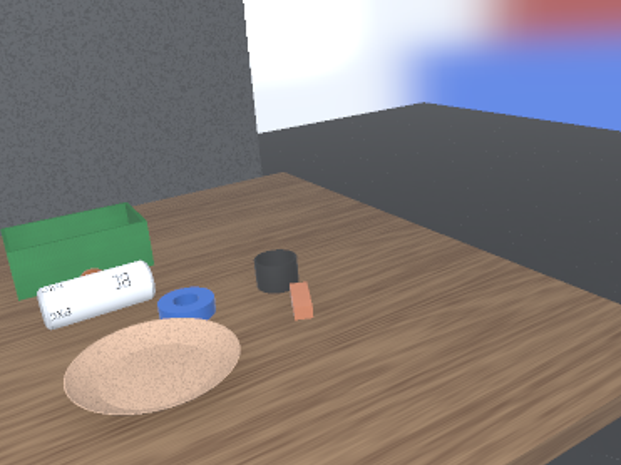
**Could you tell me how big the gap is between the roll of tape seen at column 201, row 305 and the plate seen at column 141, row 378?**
16 millimetres

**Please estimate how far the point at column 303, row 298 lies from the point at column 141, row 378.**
212 millimetres

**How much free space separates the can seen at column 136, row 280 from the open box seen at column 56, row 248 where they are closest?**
79 millimetres

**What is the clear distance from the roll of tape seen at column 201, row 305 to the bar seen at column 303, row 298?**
95 millimetres

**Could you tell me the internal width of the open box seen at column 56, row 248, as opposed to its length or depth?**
107 millimetres

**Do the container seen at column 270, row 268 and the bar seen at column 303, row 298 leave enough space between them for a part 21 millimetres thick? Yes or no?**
no

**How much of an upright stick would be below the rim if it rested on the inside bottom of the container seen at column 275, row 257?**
35 millimetres

